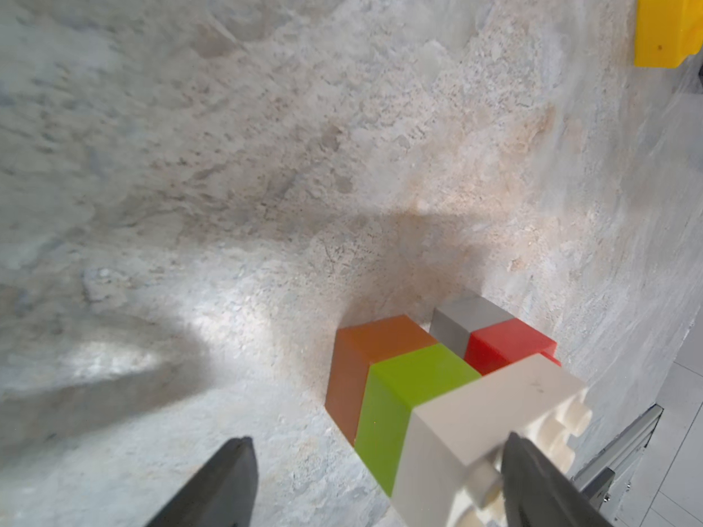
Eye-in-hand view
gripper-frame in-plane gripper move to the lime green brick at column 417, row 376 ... 1.0cm to the right; 0.7cm up
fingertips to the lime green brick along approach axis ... 1.7cm
